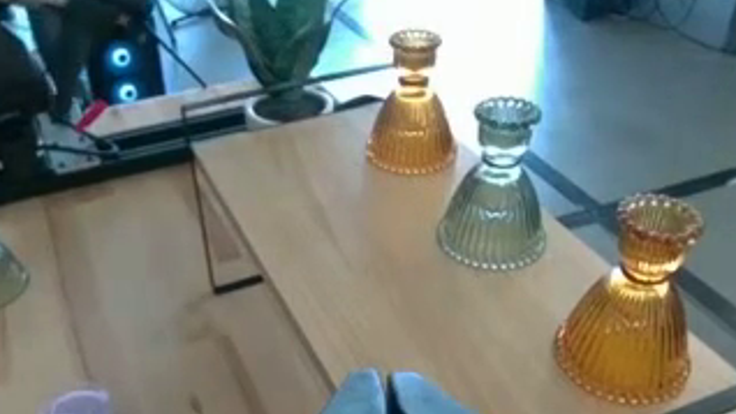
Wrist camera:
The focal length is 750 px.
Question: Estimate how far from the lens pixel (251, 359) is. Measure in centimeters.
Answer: 59.1

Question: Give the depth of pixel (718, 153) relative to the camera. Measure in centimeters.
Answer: 261.3

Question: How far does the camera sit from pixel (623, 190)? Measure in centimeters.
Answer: 242.1

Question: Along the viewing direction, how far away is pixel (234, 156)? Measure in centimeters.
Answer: 57.4

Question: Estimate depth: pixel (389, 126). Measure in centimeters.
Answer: 55.6

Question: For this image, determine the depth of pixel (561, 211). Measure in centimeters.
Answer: 232.0

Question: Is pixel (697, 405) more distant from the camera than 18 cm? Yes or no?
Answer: yes

